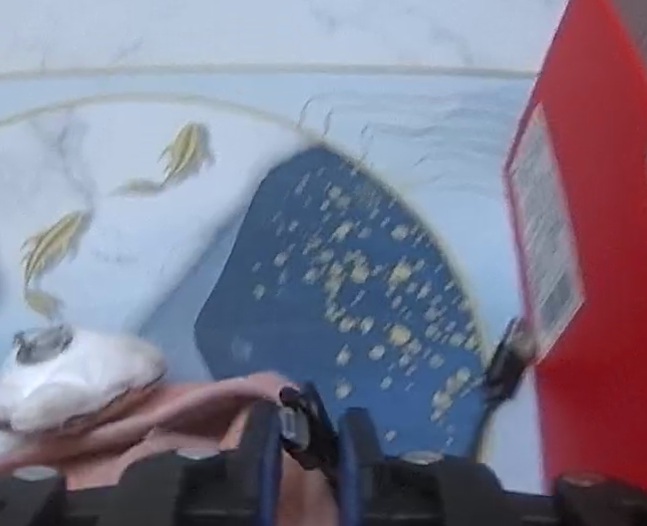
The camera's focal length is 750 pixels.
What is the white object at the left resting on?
The pink cloth

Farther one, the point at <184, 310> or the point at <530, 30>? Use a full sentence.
As for the point at <184, 310> and the point at <530, 30>, the farther away is the point at <530, 30>.

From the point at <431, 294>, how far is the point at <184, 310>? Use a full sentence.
The actual distance between the point at <431, 294> and the point at <184, 310> is close to 9.1 centimetres.

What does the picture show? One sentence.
A blurry view past a dark gripper shows a surface with blue, white and gold patterns, with a pink cloth, a white object, a black cable end and a red box-like object on it.

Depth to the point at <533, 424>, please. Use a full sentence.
The camera is separated from the point at <533, 424> by 24.8 centimetres.

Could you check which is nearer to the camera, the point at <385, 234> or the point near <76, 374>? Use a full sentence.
In the comparison between the point at <385, 234> and the point near <76, 374>, the closer to the camera is the point near <76, 374>.

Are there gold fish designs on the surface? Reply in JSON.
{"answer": "yes"}

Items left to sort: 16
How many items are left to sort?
16 items

